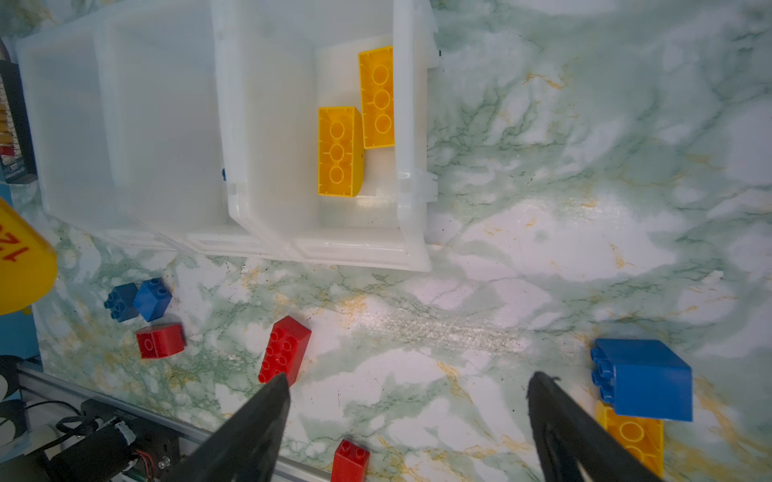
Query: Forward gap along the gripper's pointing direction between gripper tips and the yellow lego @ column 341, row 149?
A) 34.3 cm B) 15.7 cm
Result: B
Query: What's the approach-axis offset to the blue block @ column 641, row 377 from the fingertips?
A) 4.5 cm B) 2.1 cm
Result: A
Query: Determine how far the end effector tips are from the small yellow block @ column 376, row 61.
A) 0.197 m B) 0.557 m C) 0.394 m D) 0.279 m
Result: A
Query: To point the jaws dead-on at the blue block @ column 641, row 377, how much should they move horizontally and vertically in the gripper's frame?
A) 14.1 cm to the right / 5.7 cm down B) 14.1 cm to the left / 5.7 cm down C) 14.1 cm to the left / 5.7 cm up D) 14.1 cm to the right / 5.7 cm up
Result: A
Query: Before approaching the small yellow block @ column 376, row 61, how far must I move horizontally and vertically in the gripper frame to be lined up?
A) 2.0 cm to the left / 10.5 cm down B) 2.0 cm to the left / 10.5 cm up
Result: B
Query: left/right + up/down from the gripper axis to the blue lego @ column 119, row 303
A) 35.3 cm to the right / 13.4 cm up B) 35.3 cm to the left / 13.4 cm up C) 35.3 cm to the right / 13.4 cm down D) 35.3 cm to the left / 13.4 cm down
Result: D
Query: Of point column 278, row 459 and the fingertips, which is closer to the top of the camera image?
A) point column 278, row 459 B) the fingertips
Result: B
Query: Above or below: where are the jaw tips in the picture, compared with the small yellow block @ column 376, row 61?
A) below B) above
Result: A
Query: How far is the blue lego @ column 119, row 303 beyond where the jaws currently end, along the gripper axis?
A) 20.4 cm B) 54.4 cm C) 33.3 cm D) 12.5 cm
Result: A
